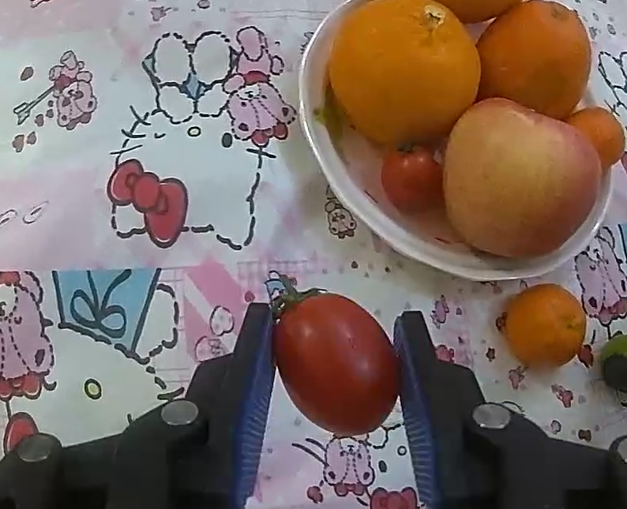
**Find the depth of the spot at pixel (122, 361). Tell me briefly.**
Looks like 21.0 cm.

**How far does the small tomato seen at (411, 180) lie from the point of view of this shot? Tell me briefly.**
I'd estimate 23.1 cm.

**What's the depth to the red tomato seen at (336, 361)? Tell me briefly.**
Somewhere near 10.9 cm.

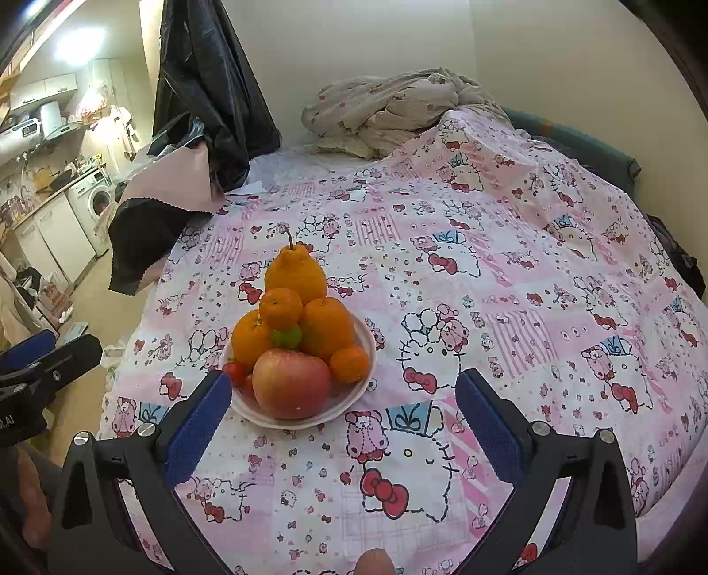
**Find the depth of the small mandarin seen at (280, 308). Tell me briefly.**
Looks like 26.6 cm.

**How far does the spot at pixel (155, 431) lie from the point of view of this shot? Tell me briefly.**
I'd estimate 6.3 cm.

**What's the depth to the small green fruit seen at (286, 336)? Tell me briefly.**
Somewhere near 28.5 cm.

